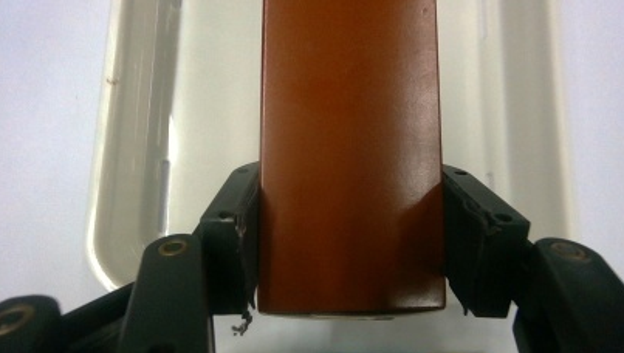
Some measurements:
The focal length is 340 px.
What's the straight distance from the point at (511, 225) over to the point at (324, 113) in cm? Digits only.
4.5
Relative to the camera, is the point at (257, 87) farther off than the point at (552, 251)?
Yes
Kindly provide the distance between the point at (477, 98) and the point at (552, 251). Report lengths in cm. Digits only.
15.2
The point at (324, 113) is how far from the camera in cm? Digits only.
7.7
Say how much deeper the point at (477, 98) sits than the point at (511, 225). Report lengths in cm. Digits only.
12.8
